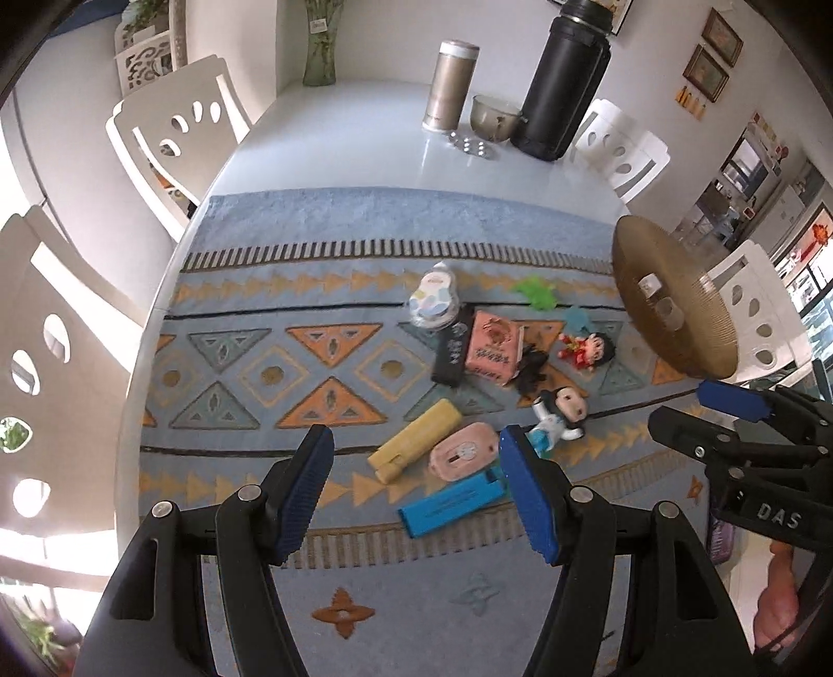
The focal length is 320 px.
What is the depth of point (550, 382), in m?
0.279
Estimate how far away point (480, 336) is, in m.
0.267
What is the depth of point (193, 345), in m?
0.236
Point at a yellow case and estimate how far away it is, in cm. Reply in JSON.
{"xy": [415, 439], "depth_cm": 22.4}
